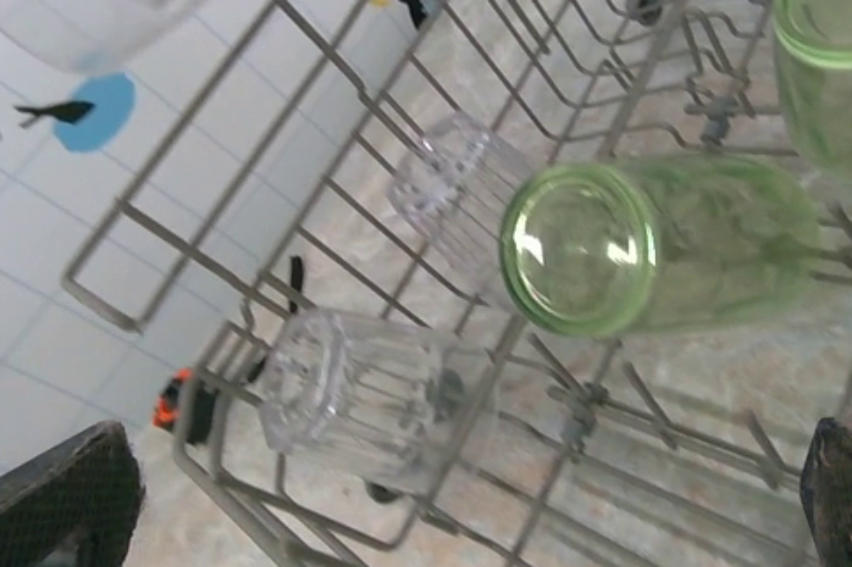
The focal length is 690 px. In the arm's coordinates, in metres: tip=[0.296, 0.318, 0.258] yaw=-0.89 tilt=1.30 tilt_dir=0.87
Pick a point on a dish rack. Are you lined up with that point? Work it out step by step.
Dish rack: at (629, 497)
Going straight down, the gripper lands: below the image
Error right in the image ≈ -0.072 m
Error up in the image ≈ 0.093 m
Image right, in the arm's axes = (cos(yaw), sin(yaw)) = (cos(-0.89), sin(-0.89)) = (0.629, -0.777)
Image up, in the arm's axes = (-sin(yaw), cos(yaw)) = (0.777, 0.629)
Move = error right · image right + error up · image up = -0.072 · (0.629, -0.777) + 0.093 · (0.777, 0.629) = (0.027, 0.114) m
Goal = tip + move = (0.296, 0.318) + (0.027, 0.114) = (0.323, 0.432) m
Length of the move = √(0.027² + 0.114²) = 0.117 m
Lined up (within 0.02 m)? 0.117 ≥ 0.02, so no
